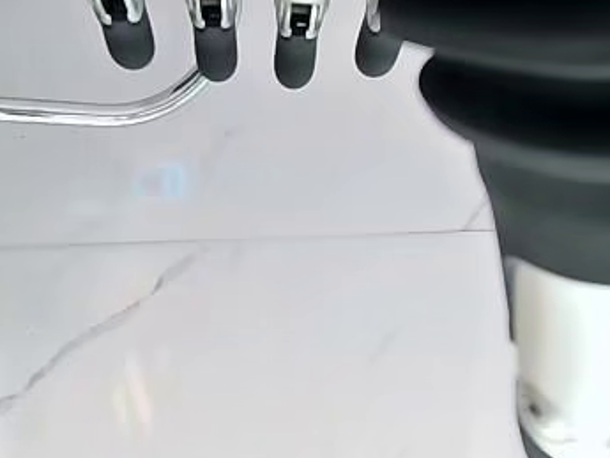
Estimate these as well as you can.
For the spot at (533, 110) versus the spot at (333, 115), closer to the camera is the spot at (533, 110).
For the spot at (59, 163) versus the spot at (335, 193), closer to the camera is the spot at (59, 163).
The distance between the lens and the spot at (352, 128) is 63.8 centimeters.
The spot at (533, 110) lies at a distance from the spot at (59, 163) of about 53.8 centimeters.
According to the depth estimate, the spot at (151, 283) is 58.9 centimeters from the camera.
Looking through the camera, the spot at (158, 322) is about 59.9 centimeters away.
